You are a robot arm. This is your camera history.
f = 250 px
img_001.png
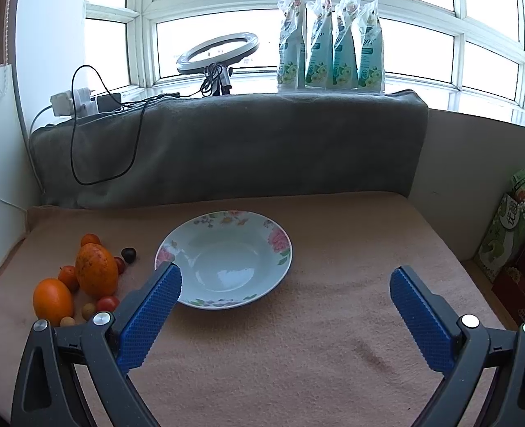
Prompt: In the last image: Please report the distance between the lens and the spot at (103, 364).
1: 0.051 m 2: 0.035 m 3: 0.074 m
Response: 1

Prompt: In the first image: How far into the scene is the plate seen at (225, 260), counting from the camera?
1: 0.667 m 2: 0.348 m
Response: 2

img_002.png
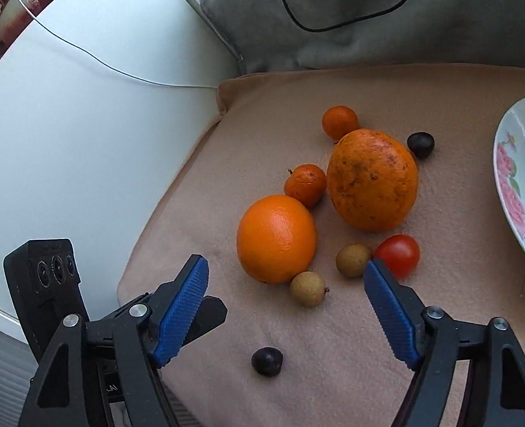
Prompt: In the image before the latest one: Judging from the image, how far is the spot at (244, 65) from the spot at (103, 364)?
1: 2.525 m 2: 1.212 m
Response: 2

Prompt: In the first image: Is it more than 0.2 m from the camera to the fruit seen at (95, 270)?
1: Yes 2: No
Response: 1

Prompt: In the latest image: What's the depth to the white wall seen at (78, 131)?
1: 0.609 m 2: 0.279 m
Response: 2

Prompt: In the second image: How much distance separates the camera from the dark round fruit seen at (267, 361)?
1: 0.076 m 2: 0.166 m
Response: 2

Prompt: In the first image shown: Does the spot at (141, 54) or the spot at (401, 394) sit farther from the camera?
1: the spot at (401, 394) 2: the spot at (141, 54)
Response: 2

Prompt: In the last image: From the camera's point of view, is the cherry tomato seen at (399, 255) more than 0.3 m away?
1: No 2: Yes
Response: 1

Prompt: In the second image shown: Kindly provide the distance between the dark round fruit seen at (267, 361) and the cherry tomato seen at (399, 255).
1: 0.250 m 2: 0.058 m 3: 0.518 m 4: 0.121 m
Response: 4

